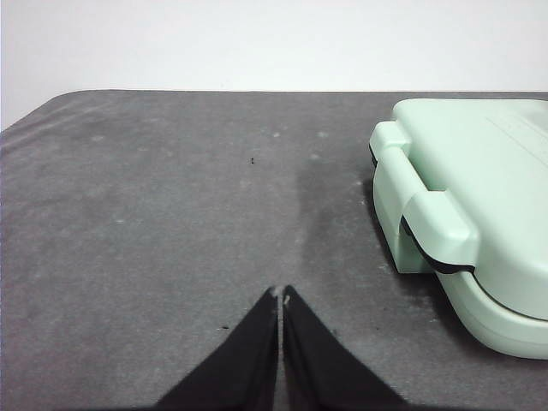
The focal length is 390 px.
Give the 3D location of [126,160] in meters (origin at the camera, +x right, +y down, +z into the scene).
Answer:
(-0.181, -0.053, 0.459)

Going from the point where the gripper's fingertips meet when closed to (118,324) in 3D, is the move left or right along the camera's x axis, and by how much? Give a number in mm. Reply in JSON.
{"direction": "left", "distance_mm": 108}

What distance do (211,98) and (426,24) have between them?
372 millimetres

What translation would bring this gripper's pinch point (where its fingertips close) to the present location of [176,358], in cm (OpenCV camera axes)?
(-6.4, 6.3, 11.5)

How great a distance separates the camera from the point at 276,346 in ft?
0.356

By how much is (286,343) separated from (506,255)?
0.443 feet

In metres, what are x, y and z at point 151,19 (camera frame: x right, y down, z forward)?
(-0.206, -0.298, 0.624)

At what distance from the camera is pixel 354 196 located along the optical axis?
0.393m

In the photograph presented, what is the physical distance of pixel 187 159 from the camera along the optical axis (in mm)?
462

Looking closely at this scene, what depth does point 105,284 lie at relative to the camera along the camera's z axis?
11.41 inches

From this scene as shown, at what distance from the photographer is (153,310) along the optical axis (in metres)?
0.269

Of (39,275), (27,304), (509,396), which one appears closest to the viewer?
(509,396)

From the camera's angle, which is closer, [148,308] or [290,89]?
[148,308]

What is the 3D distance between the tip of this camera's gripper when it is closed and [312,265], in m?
0.187

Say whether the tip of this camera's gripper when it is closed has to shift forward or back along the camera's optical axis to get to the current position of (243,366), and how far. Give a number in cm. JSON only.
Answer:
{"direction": "back", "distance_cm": 4.5}

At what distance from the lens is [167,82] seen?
68.1cm

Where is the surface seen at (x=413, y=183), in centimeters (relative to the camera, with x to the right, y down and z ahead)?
(9.1, -1.5, 26.7)

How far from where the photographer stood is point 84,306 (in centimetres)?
27.2

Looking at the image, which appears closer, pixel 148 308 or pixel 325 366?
pixel 325 366

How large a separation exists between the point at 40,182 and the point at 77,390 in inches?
10.65

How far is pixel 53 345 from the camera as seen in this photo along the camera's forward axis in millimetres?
246

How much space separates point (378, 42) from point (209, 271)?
0.525m

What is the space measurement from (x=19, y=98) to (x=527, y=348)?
79.4 cm

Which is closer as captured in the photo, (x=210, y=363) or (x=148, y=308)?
(x=210, y=363)

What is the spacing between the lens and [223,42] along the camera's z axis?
0.648 m

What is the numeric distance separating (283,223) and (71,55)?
529mm

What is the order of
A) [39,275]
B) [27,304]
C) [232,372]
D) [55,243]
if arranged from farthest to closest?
1. [55,243]
2. [39,275]
3. [27,304]
4. [232,372]
